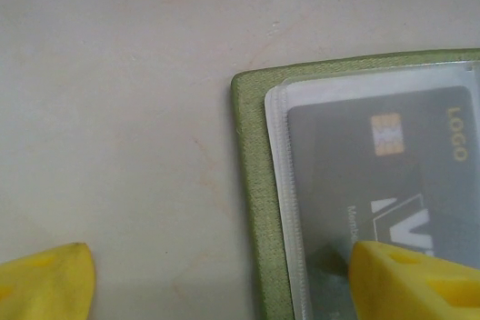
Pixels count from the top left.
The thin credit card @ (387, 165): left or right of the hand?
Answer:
Right
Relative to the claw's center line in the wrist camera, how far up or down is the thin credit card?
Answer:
19 mm up
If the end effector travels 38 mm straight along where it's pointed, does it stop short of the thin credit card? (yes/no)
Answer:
No
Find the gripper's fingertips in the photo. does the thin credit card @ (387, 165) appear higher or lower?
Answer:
Higher
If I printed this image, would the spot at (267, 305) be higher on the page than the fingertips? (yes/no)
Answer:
No
